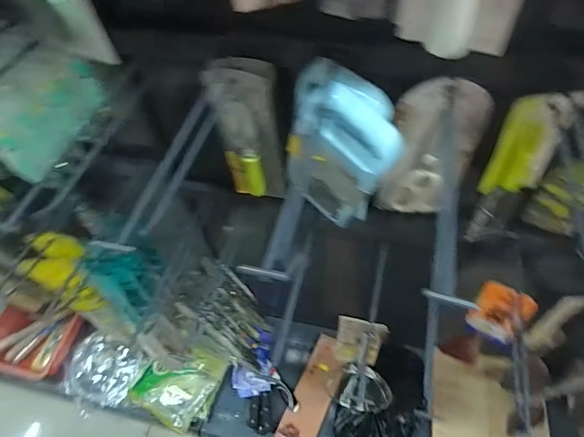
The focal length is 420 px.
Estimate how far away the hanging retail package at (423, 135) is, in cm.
60.7
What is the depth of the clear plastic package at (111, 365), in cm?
135.1
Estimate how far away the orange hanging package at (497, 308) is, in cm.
75.3
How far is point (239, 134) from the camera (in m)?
0.61
